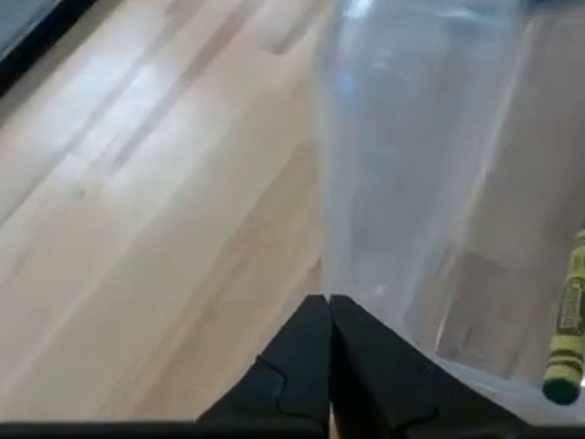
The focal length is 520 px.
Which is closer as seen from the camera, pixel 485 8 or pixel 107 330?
pixel 107 330

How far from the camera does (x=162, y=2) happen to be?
0.36 m

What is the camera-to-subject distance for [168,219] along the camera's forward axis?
0.841 feet

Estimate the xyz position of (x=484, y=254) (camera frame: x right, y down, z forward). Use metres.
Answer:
(0.075, 0.014, 0.201)

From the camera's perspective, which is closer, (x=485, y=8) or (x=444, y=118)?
(x=444, y=118)

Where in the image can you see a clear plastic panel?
[401,198]

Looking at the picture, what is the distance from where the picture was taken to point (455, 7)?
10.75 inches

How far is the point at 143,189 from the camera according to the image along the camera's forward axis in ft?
0.89

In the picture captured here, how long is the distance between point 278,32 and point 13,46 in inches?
7.76

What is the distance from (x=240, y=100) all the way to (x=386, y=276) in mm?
135

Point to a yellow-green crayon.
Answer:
[574,313]

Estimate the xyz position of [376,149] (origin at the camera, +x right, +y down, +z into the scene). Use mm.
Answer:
(39, -33, 242)

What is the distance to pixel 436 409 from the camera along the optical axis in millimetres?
61

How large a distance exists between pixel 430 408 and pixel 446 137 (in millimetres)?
191

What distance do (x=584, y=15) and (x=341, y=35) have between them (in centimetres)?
11.9

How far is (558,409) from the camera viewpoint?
6.56 inches

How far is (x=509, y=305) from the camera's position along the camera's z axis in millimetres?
188

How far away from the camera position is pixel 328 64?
27.9cm

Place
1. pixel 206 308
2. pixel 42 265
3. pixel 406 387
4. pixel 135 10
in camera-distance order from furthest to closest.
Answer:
pixel 135 10 → pixel 42 265 → pixel 206 308 → pixel 406 387
